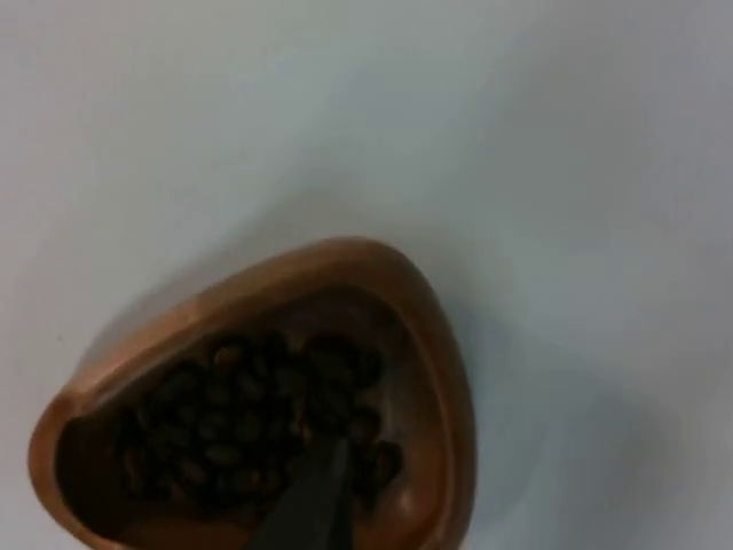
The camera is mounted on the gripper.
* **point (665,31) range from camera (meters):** 0.17
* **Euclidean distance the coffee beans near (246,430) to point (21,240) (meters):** 0.07
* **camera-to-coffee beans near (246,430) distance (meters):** 0.16
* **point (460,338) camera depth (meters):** 0.18
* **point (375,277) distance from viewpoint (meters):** 0.15
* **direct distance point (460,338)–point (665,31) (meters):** 0.09
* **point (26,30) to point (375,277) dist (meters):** 0.10
